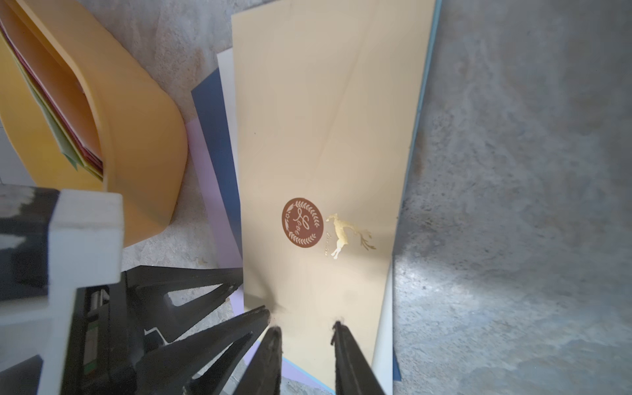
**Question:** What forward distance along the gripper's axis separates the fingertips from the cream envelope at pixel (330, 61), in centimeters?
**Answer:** 7.2 centimeters from the fingertips.

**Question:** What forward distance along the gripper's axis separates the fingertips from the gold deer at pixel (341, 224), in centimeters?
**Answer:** 5.4 centimeters from the fingertips.

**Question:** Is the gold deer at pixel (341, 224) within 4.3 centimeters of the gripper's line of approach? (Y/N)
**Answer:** Y

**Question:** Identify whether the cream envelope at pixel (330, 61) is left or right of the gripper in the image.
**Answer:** Looks like right.

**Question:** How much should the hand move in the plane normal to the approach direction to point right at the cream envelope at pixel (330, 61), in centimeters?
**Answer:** Move 1.1 centimeters right and 10.0 centimeters up.

